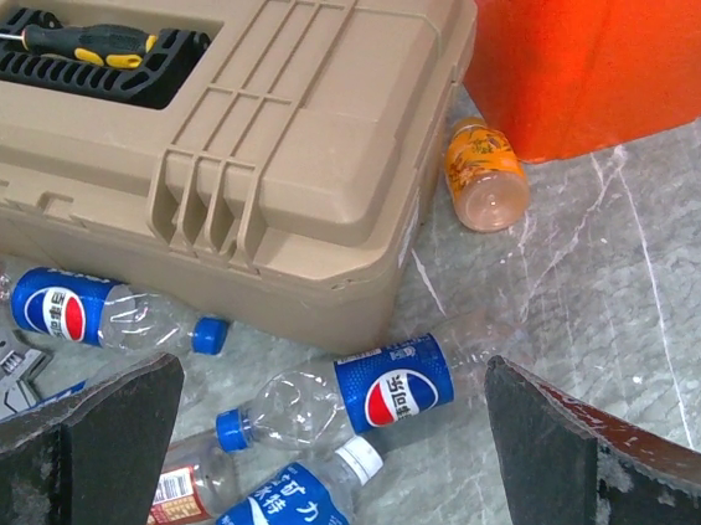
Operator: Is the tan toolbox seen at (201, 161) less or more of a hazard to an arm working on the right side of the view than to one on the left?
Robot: less
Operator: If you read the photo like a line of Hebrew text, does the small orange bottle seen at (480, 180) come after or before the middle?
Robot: before
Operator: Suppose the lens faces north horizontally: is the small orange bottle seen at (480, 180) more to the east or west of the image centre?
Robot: east
